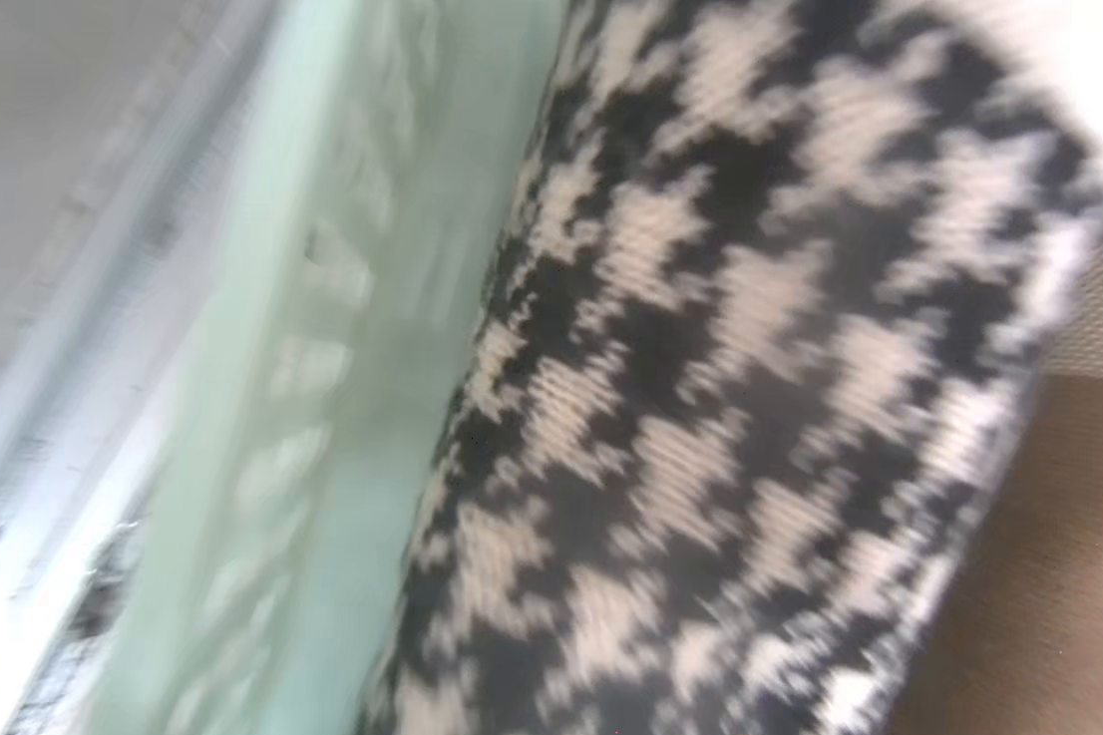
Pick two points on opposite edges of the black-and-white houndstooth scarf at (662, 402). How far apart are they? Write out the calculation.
True size ≈ 7.7 cm
Edges: (474, 352), (991, 490)
Size in pixels = √((991 − 474)² + (490 − 352)²) = 535 px
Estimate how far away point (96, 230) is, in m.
0.14
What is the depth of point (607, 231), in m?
0.09
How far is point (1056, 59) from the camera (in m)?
0.08
